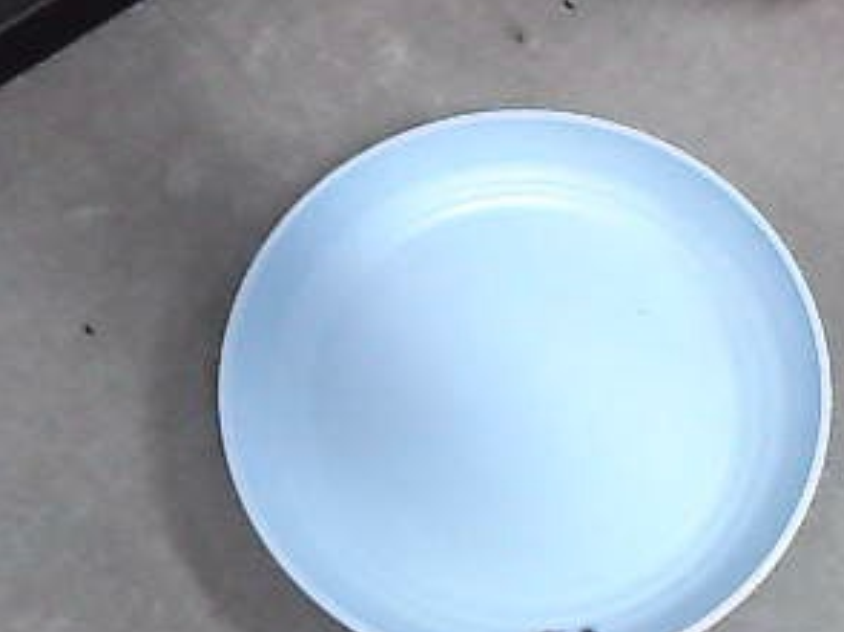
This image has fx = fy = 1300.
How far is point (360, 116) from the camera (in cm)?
48.3
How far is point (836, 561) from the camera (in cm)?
43.4
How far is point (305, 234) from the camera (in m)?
0.446
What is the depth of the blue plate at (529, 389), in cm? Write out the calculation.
Actual size ≈ 19.9 cm
Opposite edges: (223, 419), (826, 361)
Size in the image = √((826 − 223)² + (419 − 361)²) = 606 px
Depth = focal length × actual size ÷ size in the image = 1300 × 19.9 ÷ 606 = 42.7 cm
